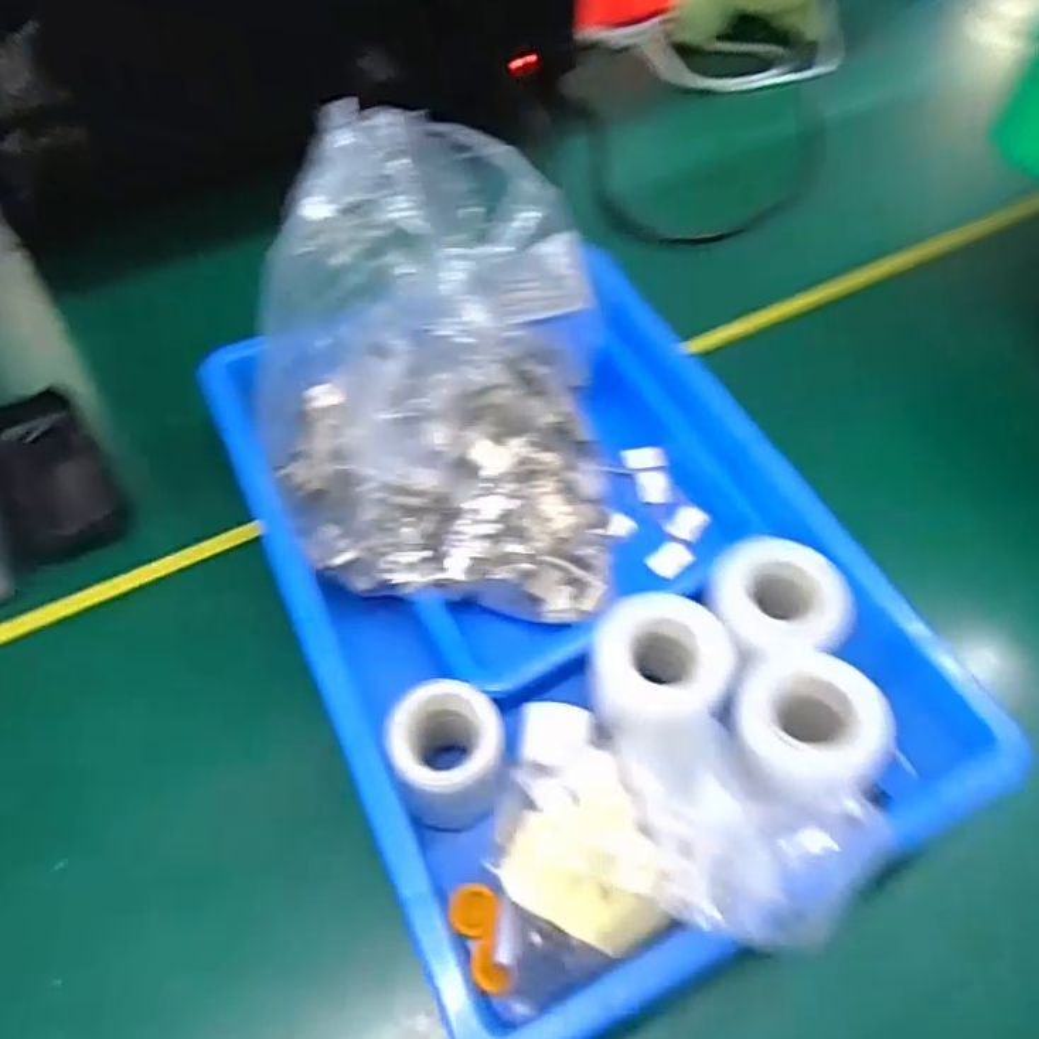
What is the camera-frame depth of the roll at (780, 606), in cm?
36.6
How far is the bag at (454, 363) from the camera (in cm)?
35.6
